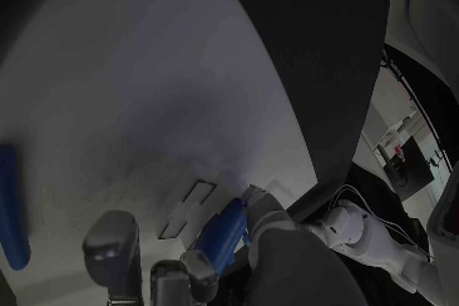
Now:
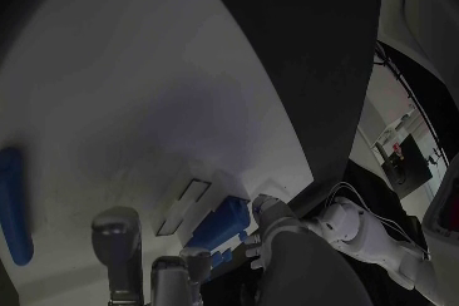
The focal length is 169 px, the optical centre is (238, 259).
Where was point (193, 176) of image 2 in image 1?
[198, 177]
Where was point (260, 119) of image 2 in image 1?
[266, 120]
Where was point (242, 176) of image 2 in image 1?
[246, 177]
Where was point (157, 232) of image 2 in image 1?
[160, 235]
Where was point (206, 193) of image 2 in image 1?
[211, 195]
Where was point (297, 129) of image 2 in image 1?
[304, 131]
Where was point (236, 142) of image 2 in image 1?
[242, 143]
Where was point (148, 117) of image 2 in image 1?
[151, 115]
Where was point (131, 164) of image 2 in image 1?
[132, 165]
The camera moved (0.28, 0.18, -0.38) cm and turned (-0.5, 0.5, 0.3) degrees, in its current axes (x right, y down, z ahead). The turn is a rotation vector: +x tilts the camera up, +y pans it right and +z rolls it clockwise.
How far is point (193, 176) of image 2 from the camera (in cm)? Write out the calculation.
Match in image 1: (198, 177)
Lens distortion: too large to triangulate
Depth ≈ 9.7 cm
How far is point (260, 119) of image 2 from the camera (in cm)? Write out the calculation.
Match in image 1: (266, 120)
Lens distortion: too large to triangulate
Depth ≈ 10.1 cm
